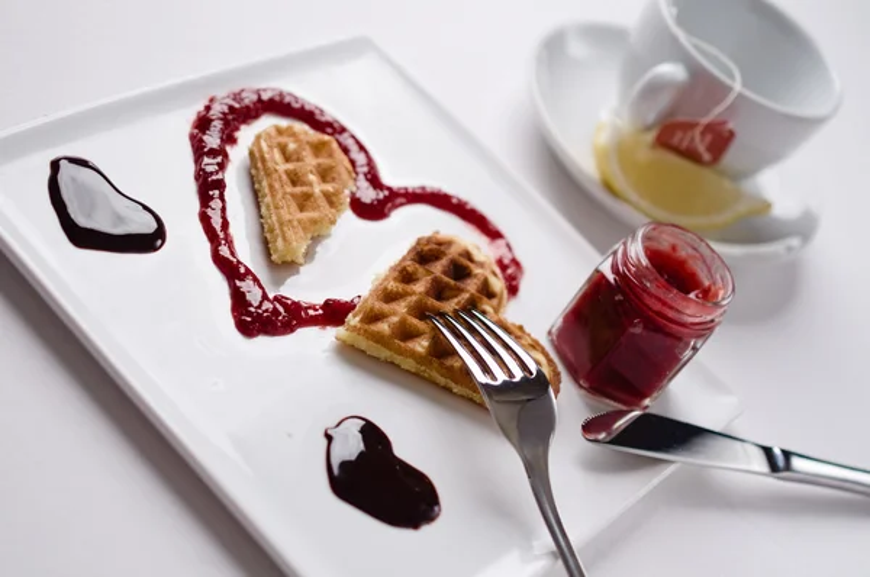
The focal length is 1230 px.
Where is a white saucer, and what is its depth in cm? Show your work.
Position in the image: (585, 105)
Edges: (535, 58), (796, 252)
Apparent span = sqrt((796 - 535)^2 + (252 - 58)^2) = 325 px
True span ≈ 14.7 cm
Depth = focal length * true span / apparent span = 1230 * 14.7 / 325 = 55.6 cm
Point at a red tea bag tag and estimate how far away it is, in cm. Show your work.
Position in the image: (692, 141)
Edges: (656, 135), (730, 142)
Apparent span = sqrt((730 - 656)^2 + (142 - 135)^2) = 74 px
True span ≈ 3.1 cm
Depth = focal length * true span / apparent span = 1230 * 3.1 / 74 = 51.5 cm
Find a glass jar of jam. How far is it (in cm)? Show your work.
Position in the image: (643, 315)
Edges: (580, 386), (705, 242)
Apparent span = sqrt((705 - 580)^2 + (386 - 242)^2) = 191 px
True span ≈ 6.7 cm
Depth = focal length * true span / apparent span = 1230 * 6.7 / 191 = 43.1 cm
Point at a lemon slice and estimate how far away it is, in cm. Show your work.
Position in the image: (670, 183)
Edges: (593, 148), (764, 213)
Apparent span = sqrt((764 - 593)^2 + (213 - 148)^2) = 183 px
True span ≈ 7.8 cm
Depth = focal length * true span / apparent span = 1230 * 7.8 / 183 = 52.4 cm
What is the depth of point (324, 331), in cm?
41.9
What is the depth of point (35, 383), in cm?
37.5
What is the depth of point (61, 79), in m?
0.455
